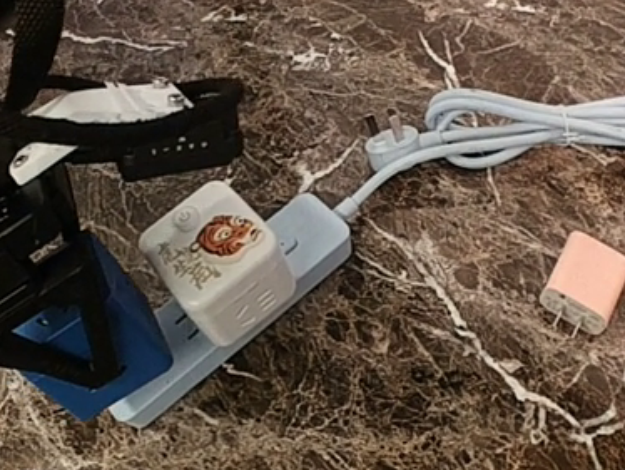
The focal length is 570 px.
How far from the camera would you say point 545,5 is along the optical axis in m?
0.446

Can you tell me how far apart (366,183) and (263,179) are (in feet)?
0.252

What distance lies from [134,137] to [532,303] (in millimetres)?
242

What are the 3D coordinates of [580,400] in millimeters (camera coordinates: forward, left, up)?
(291, -154, -87)

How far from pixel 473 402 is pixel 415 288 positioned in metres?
0.076

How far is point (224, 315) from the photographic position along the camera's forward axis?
0.903ft

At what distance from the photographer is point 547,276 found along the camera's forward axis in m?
0.330

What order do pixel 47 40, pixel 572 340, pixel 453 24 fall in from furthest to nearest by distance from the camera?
pixel 453 24 → pixel 572 340 → pixel 47 40

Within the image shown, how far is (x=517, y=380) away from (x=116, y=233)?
282 millimetres

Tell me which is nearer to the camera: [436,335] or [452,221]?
[436,335]

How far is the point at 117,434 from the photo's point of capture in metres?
0.316

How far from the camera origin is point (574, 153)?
37.0cm

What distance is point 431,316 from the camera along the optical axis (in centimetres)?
32.8

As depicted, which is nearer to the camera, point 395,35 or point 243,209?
point 243,209

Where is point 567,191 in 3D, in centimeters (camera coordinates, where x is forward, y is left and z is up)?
(35.6, -16.9, 3.2)

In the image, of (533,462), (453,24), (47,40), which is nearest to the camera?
(47,40)

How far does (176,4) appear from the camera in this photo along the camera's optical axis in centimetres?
51.8

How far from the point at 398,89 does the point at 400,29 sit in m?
0.070

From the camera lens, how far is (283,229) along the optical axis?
0.340m

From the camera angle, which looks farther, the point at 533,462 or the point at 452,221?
the point at 452,221

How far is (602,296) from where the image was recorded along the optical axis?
0.292 m

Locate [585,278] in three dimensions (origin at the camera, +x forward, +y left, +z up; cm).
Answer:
(29.9, -15.4, -2.0)

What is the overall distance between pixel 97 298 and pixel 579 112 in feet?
0.998
